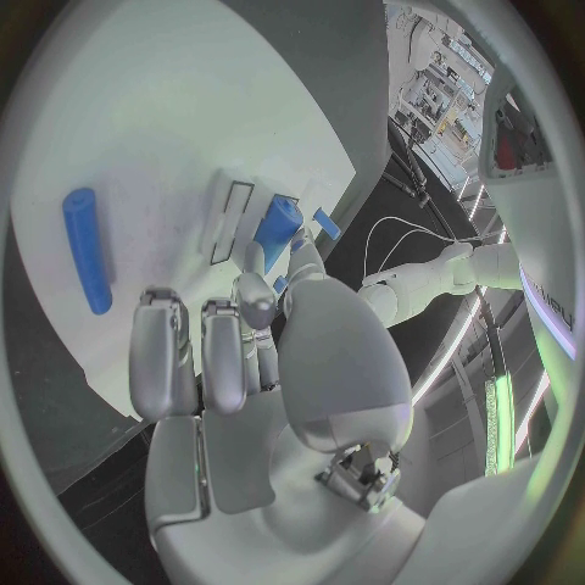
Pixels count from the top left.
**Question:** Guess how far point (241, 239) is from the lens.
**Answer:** 12.3 cm

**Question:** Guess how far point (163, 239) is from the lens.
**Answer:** 8.0 cm

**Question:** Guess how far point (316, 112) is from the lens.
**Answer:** 10.5 cm

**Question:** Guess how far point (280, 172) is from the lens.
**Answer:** 12.6 cm

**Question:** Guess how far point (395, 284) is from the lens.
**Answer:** 33.7 cm

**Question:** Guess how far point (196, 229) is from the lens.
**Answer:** 9.7 cm

